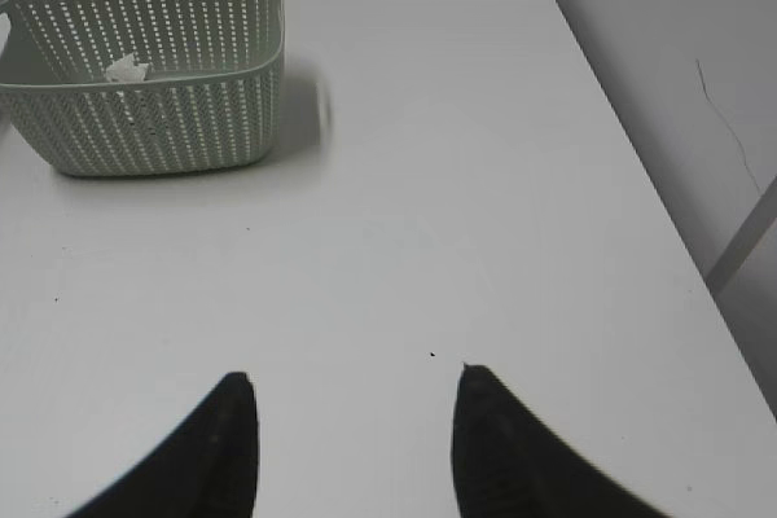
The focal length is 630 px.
the basket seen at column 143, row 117 fingertip range (centimeters): 36.9
